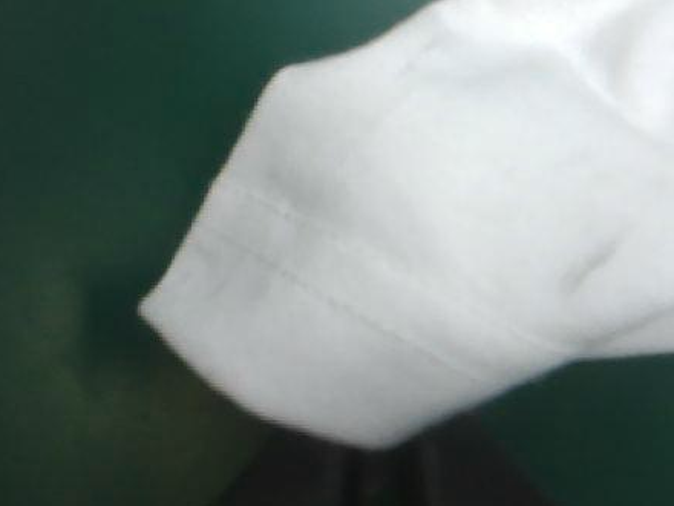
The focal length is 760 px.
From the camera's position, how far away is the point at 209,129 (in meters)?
0.110

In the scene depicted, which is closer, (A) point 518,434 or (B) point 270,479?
(B) point 270,479

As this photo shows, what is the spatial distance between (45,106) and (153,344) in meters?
0.038

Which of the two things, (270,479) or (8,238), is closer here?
(270,479)

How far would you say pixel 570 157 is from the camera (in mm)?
95

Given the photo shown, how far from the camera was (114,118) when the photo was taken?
11.0cm

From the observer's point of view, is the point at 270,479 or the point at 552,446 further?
the point at 552,446

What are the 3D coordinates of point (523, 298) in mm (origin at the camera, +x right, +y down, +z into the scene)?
(23, 6, 94)

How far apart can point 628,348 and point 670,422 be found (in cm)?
2.0

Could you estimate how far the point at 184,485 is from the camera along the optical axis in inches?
4.77

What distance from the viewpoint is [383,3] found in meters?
0.105

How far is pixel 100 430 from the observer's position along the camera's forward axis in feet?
0.392

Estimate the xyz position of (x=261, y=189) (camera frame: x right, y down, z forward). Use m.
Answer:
(-0.010, -0.009, 0.104)

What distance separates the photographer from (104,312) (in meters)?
0.115

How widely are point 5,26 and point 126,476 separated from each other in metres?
0.068

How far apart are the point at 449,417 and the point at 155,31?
66 millimetres

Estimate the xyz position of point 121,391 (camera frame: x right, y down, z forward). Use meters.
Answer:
(-0.032, 0.021, 0.118)

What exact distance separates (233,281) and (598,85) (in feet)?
0.180

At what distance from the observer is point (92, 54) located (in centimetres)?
10.8

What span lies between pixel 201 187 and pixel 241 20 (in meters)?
0.025

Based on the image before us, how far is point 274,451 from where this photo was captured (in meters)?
0.088
